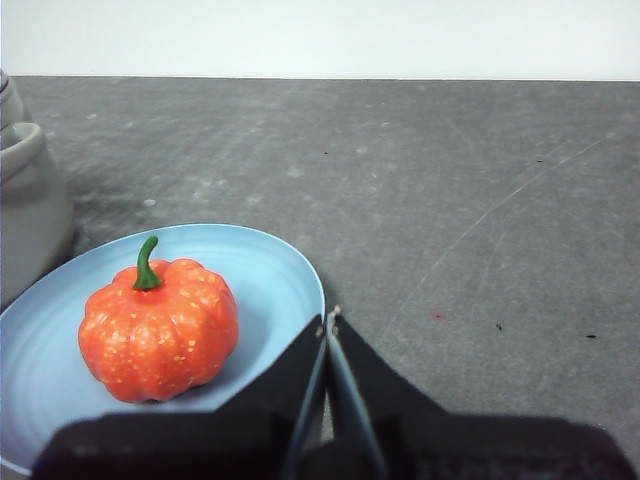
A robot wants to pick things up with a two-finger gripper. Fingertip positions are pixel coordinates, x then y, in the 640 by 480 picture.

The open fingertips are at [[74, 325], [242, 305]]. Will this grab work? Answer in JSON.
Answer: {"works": true}

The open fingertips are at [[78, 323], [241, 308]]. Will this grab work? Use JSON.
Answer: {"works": true}

